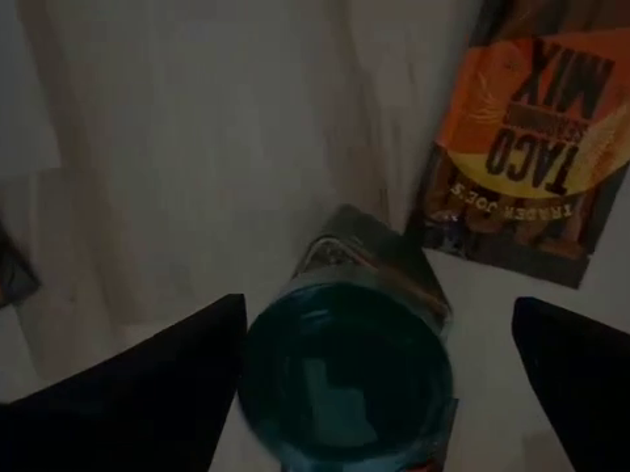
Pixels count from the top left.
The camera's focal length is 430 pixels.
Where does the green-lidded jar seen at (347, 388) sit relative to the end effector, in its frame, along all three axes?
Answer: left by 0.010m, then down by 0.002m, then back by 0.027m
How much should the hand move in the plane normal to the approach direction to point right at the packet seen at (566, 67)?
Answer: right by 0.074m, then up by 0.060m
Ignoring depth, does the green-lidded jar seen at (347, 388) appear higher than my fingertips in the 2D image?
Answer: no
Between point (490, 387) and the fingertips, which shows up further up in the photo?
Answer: the fingertips
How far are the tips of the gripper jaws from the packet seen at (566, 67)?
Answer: about 0.123m
